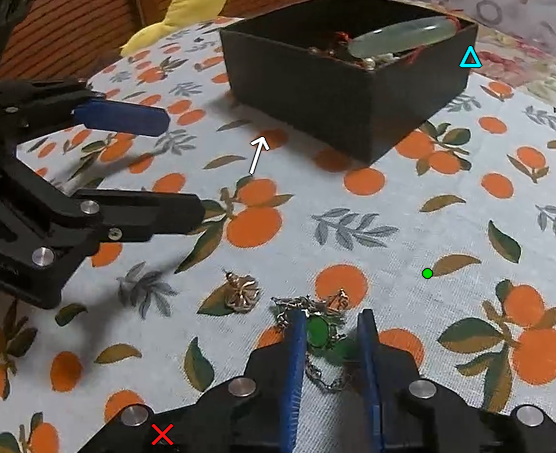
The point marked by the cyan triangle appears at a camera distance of 19.9 cm.
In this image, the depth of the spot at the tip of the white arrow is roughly 21.4 cm.
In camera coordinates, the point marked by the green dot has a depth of 13.8 cm.
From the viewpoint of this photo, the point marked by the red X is 6.7 cm away.
